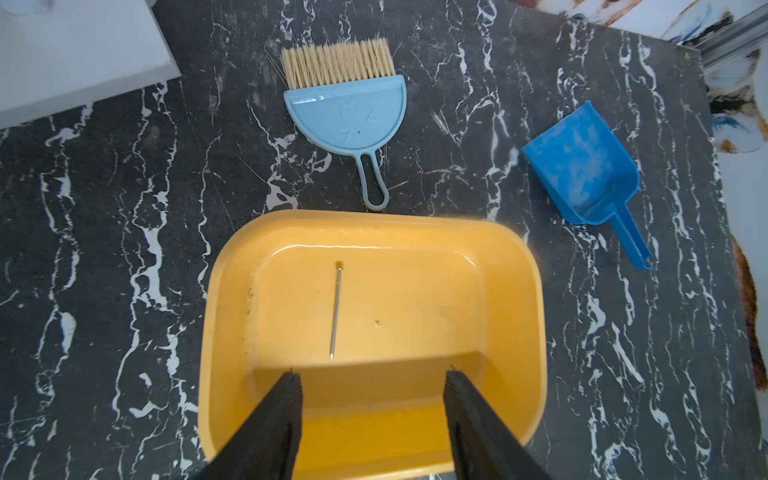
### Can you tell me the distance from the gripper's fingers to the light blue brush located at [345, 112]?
Approximately 22.5 centimeters.

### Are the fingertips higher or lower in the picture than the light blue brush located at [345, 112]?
Lower.

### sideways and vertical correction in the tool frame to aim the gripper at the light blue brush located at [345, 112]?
Left 2.8 centimeters, up 7.0 centimeters.

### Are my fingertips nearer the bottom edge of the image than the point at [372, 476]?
No.

